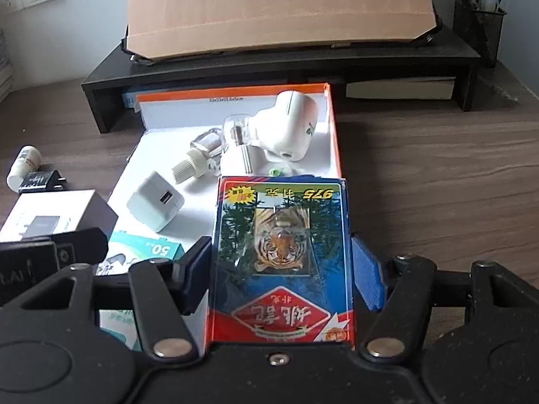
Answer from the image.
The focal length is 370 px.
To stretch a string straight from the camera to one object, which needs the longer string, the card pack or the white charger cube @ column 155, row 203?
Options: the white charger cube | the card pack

the white charger cube

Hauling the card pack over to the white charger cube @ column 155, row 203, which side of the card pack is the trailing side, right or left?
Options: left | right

right

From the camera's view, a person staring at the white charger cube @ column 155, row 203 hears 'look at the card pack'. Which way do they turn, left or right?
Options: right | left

right

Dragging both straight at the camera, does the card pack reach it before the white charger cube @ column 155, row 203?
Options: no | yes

yes

